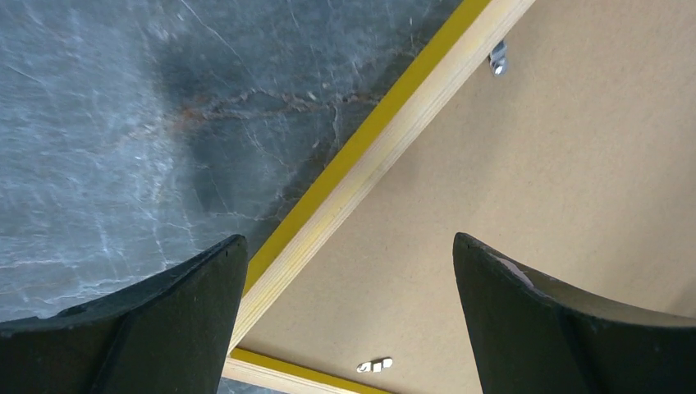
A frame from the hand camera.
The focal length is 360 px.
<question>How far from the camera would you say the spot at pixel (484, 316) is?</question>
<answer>About 11.3 cm from the camera.</answer>
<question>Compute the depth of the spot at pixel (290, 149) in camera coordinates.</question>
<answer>That's 15.9 cm.</answer>
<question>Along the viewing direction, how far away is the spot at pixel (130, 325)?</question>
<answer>7.1 cm from the camera.</answer>
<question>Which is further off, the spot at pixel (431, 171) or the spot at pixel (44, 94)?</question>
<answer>The spot at pixel (431, 171) is more distant.</answer>
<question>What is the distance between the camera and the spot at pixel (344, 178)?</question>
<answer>I'd estimate 15.2 cm.</answer>
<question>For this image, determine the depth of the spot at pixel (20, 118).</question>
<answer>The depth is 12.6 cm.</answer>
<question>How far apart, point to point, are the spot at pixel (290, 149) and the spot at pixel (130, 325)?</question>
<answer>They're about 10.1 cm apart.</answer>
